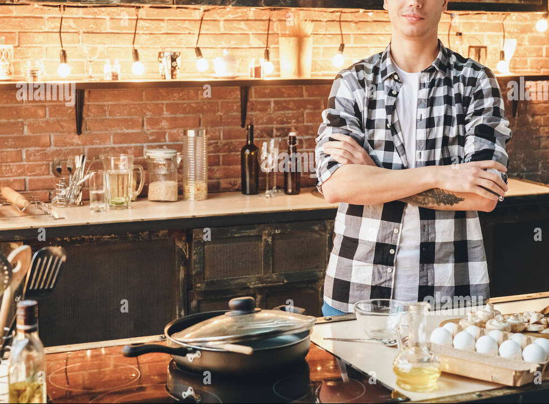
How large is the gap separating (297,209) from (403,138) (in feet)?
3.86

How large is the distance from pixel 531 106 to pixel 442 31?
74cm

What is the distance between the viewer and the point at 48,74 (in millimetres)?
3602

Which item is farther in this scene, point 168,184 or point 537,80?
point 537,80

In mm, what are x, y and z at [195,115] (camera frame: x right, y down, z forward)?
(-409, -448, 3858)

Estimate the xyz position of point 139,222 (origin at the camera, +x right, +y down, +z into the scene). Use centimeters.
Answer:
(-57, 9, 315)

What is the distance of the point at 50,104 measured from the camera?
359cm

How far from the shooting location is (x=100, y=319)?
3.13 meters

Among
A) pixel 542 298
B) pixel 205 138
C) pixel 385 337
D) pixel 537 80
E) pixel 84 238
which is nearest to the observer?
pixel 385 337

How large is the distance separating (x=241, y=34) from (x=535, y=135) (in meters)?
1.94

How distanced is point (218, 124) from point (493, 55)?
174 centimetres

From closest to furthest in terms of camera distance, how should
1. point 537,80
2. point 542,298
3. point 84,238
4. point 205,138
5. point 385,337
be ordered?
point 385,337 → point 542,298 → point 84,238 → point 205,138 → point 537,80

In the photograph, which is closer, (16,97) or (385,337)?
(385,337)

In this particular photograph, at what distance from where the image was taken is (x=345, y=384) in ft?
4.81

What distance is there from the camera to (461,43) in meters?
4.31

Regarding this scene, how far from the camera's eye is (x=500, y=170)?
2.22m

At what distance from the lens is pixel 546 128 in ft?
15.0

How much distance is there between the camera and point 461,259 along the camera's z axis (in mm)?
2224

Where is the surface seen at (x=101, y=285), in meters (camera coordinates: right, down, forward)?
(-0.72, 0.35, 3.13)

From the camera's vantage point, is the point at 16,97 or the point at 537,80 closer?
the point at 16,97

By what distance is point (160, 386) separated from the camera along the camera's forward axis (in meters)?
1.46

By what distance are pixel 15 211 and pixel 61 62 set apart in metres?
0.77

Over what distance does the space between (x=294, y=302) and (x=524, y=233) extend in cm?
127
